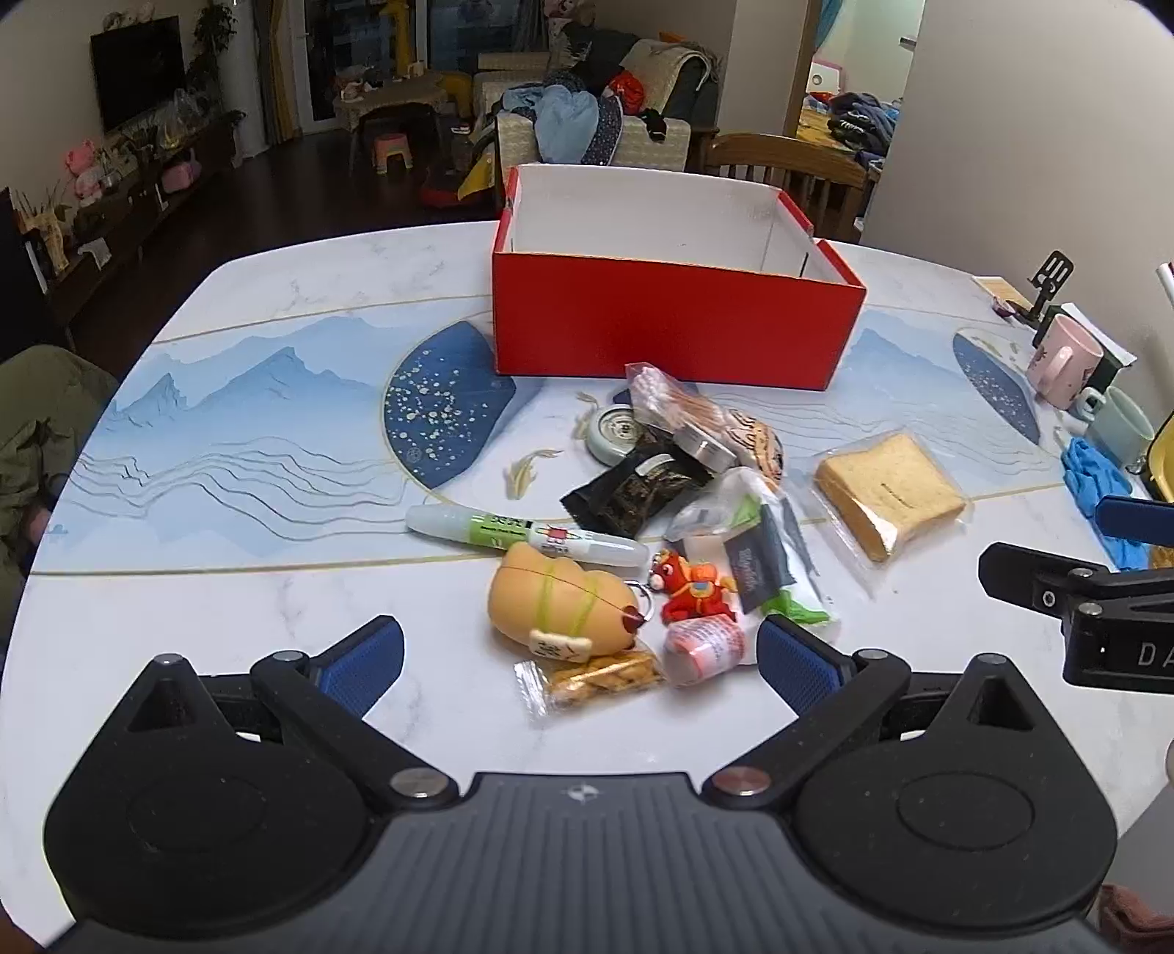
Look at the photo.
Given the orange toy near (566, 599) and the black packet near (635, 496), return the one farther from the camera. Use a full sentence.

Measured from the camera, the farther of the orange toy near (566, 599) and the black packet near (635, 496) is the black packet.

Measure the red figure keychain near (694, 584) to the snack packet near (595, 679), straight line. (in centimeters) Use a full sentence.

Going straight from the red figure keychain near (694, 584) to the snack packet near (595, 679) covers 7.8 cm.

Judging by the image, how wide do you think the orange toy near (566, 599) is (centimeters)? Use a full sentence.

The span of the orange toy near (566, 599) from edge to edge is 4.8 cm.

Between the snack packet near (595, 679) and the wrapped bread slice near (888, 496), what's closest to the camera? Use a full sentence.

Between the snack packet near (595, 679) and the wrapped bread slice near (888, 496), the one closer to the camera is the snack packet.

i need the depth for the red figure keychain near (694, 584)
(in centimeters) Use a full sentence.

Looking through the camera, the red figure keychain near (694, 584) is about 29.6 cm away.

